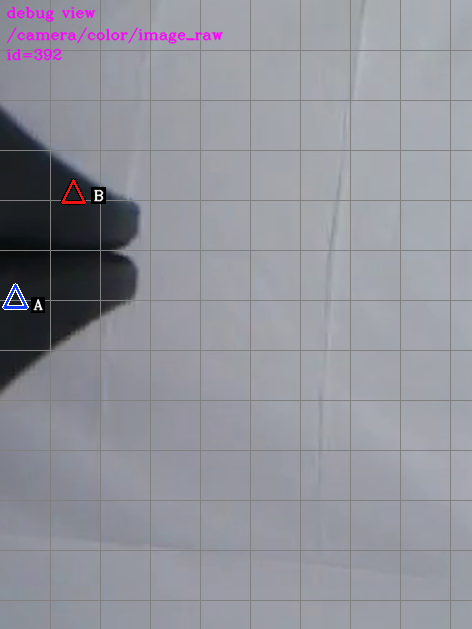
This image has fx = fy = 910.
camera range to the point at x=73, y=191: 10 cm
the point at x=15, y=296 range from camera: 9 cm
